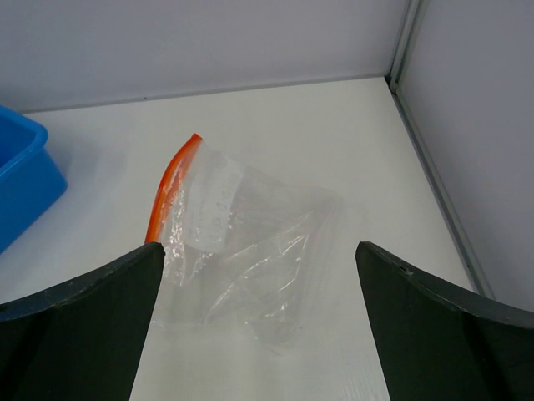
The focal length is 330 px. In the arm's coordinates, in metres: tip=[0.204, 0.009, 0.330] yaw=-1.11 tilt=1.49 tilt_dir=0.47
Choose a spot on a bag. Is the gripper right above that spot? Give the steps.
Bag: at (247, 238)
Spot straight below the gripper: (280, 366)
Offset right in the picture ≈ -0.048 m
Offset up in the picture ≈ 0.182 m
Picture right, in the arm's axes = (cos(yaw), sin(yaw)) = (cos(-1.11), sin(-1.11)) = (0.445, -0.896)
Picture up, in the arm's axes = (-sin(yaw), cos(yaw)) = (0.896, 0.445)
Move = offset right · picture right + offset up · picture up = -0.048 · (0.445, -0.896) + 0.182 · (0.896, 0.445) = (0.142, 0.124) m
Target = tip + move = (0.204, 0.009) + (0.142, 0.124) = (0.346, 0.133) m
Distance to move = √(0.142² + 0.124²) = 0.189 m
Lined up (within 0.02 m)? 0.189 ≥ 0.02, so no
